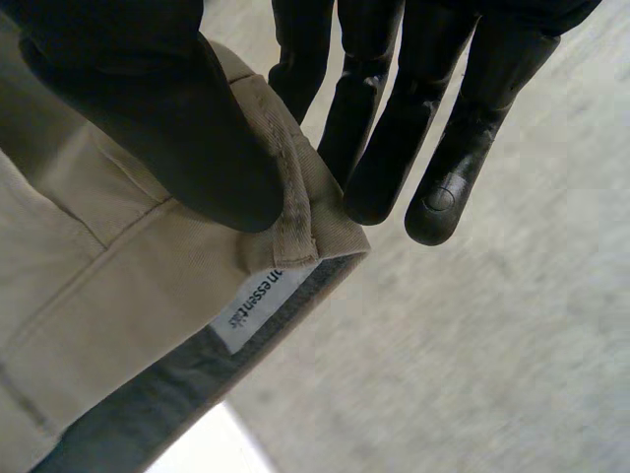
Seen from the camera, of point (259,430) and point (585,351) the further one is point (259,430).
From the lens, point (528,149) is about 692 millimeters away.
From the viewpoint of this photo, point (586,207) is 658 millimeters away.
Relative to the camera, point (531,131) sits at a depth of 695 millimeters.
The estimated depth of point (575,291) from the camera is 645 millimeters.
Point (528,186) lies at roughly 684 millimeters from the camera.
